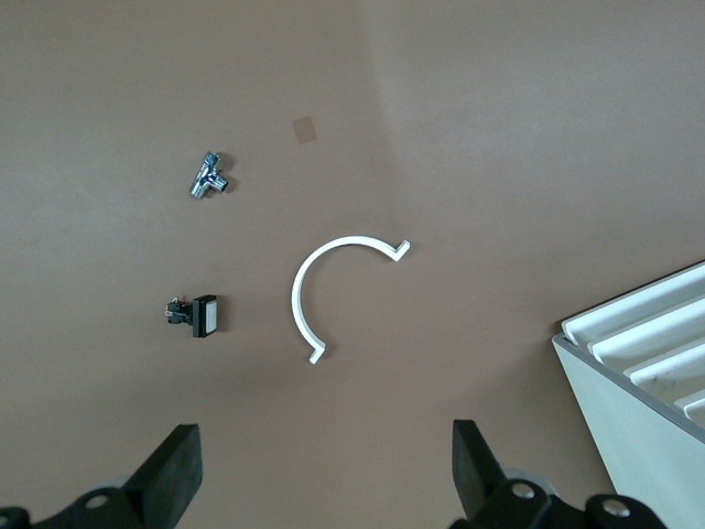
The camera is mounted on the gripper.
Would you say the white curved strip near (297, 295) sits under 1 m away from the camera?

yes

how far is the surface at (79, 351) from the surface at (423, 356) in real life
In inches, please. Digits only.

18.3

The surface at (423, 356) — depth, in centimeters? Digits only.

57.1

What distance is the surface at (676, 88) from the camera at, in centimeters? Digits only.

52.1

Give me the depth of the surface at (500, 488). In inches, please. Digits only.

4.2

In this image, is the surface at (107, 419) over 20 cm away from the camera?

yes

